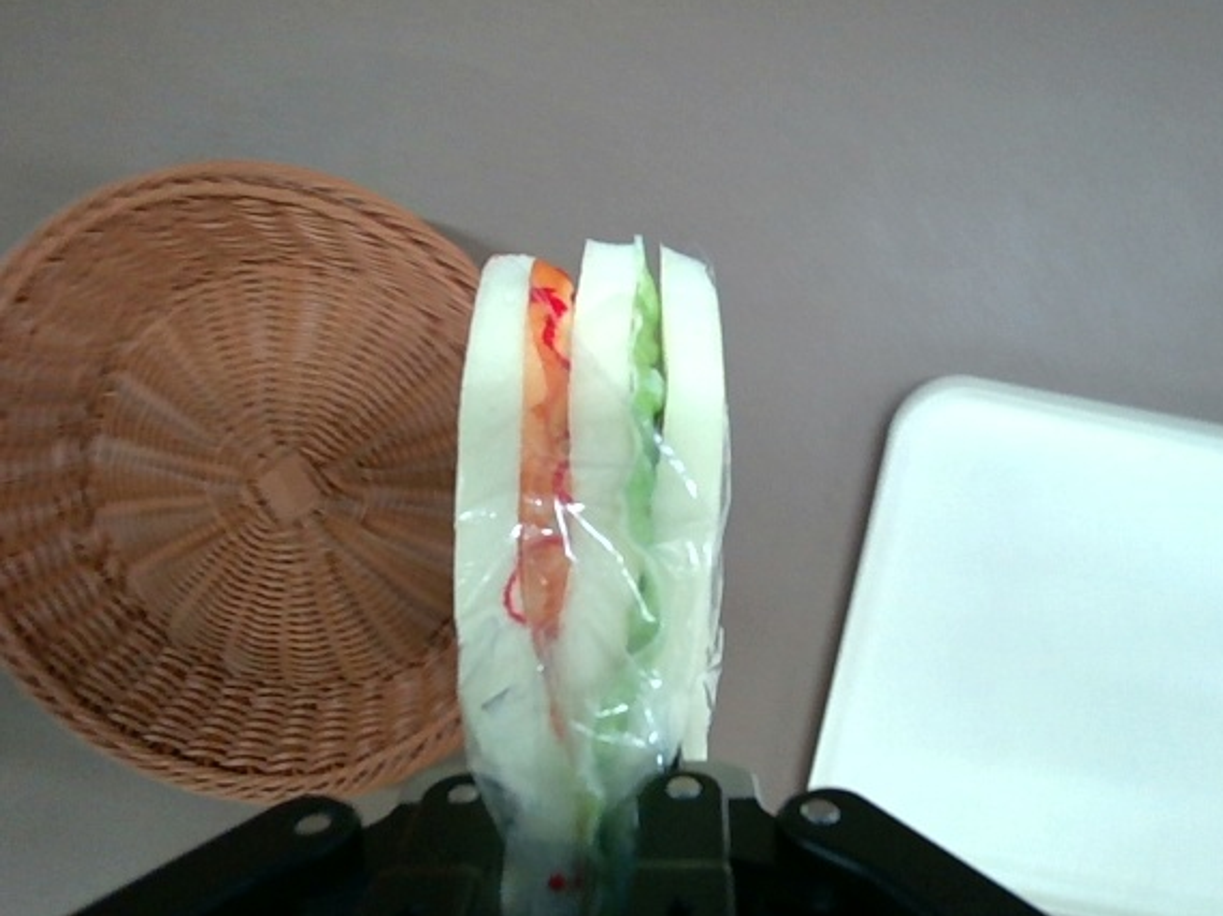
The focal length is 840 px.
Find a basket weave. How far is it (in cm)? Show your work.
Pixel: (231, 336)
Edges: (238, 164), (238, 796)
Span in pixels = 796 − 164 = 632 px
Real span ≈ 28.9 cm
Depth = focal length × real span / span in pixels = 840 × 28.9 / 632 = 38.4 cm
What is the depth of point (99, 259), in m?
0.374
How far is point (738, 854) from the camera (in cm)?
10.8
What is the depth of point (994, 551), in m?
0.419
